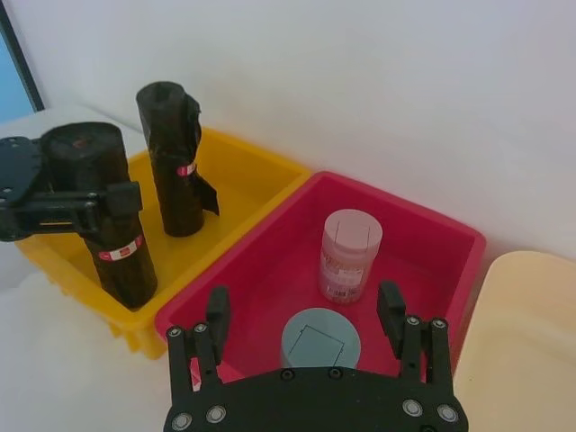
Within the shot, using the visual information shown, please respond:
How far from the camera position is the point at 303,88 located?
37.2 cm

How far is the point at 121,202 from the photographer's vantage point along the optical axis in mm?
193

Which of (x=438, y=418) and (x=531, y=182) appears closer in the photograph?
(x=438, y=418)

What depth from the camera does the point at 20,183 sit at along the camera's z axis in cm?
18.3

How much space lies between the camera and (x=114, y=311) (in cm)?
24.6

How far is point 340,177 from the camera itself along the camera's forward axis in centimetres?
38.4

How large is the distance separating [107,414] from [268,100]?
33.6cm

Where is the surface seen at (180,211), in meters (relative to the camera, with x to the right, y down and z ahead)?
(-0.115, -0.005, 0.371)

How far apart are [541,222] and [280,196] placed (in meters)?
0.235

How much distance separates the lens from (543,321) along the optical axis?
325mm

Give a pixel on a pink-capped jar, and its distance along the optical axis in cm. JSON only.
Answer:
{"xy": [351, 253], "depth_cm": 28.8}

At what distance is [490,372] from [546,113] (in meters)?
0.214

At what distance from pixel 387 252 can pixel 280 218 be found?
132 millimetres

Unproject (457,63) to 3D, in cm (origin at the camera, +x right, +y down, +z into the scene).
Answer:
(13.3, -12.0, 27.7)

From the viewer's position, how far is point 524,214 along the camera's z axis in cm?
31.0

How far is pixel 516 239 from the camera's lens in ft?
1.064

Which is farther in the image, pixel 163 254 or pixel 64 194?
pixel 163 254

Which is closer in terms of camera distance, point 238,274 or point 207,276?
point 207,276

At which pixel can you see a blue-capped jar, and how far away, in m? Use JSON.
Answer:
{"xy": [315, 342], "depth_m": 0.219}
